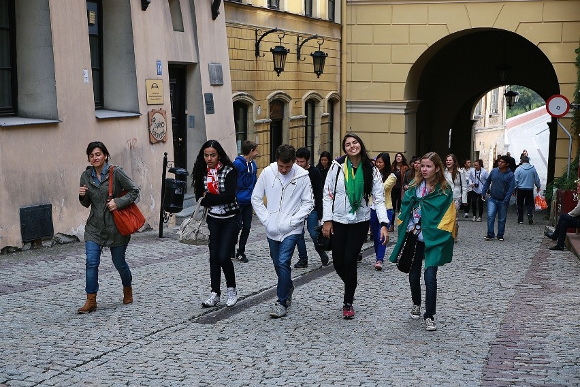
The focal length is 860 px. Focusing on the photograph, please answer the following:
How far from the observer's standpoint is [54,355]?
665 cm

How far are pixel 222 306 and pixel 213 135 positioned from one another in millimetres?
8772

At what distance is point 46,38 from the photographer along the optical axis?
12.0 metres

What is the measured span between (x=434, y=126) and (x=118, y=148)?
65.9 feet

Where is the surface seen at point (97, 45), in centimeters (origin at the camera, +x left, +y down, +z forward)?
(315, -243, 1409)

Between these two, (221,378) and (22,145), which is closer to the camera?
(221,378)

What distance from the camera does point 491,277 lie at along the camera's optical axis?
11.2m

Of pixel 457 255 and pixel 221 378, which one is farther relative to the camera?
pixel 457 255

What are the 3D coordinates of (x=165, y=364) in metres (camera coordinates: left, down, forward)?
(0.96, 1.31, 6.58)

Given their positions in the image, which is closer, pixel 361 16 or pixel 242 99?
pixel 242 99

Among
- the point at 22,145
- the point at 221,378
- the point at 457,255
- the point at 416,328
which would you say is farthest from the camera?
the point at 457,255

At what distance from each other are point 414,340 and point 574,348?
1.32 metres

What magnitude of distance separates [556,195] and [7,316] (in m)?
14.5

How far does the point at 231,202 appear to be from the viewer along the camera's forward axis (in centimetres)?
825

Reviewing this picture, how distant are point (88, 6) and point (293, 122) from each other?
9.12m

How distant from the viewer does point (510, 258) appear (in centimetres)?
1352

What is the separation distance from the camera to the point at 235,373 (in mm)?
6379

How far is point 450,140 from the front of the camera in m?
33.2

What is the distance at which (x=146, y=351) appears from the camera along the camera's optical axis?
22.7 ft

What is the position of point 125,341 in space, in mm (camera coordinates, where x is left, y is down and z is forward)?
(1370, 1234, 7156)

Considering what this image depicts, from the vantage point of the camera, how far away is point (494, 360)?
6.79 m

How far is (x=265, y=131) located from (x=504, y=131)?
107 ft

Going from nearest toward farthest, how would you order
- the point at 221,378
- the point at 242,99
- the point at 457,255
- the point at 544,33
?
the point at 221,378
the point at 457,255
the point at 242,99
the point at 544,33
